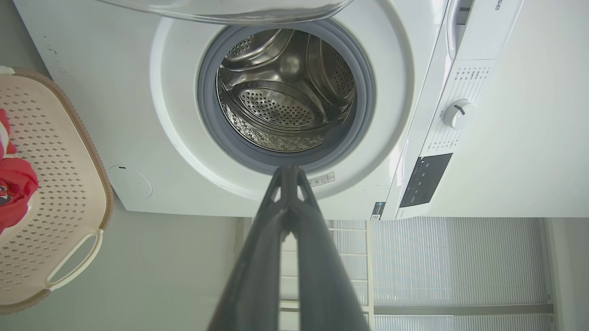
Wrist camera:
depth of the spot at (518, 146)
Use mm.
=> 495
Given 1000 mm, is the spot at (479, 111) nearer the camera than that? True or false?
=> True.
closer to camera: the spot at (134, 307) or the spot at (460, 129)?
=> spot at (460, 129)
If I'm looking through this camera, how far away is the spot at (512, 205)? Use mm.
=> 617
